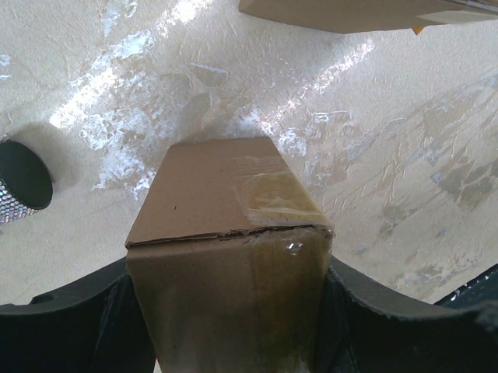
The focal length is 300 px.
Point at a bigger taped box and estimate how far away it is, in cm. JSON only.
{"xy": [230, 238], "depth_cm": 8.9}
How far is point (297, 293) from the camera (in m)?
0.096
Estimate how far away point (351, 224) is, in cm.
22.2
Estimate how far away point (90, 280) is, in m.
0.085
